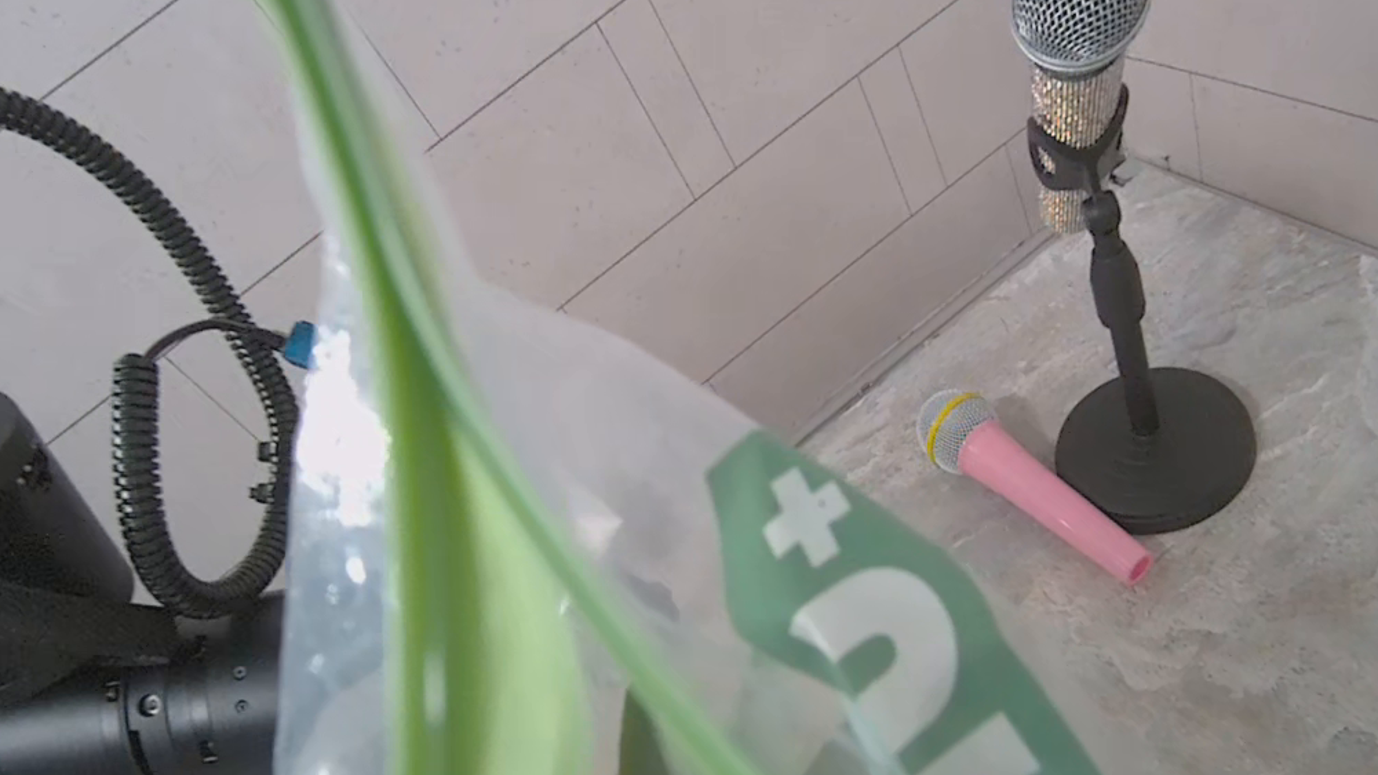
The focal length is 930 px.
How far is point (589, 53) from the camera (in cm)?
60.8
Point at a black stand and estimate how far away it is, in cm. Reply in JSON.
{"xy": [1160, 437], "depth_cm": 56.5}
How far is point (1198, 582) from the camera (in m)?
0.516
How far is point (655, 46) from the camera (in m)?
0.622
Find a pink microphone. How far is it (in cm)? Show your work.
Position in the image: (968, 443)
Edges: (928, 402), (1126, 583)
Span in the image = √((1126 - 928)² + (583 - 402)²) = 268 px
Physical span ≈ 16.4 cm
Distance from the camera = focal length · physical span / span in the image = 930 · 16.4 / 268 = 56.9 cm
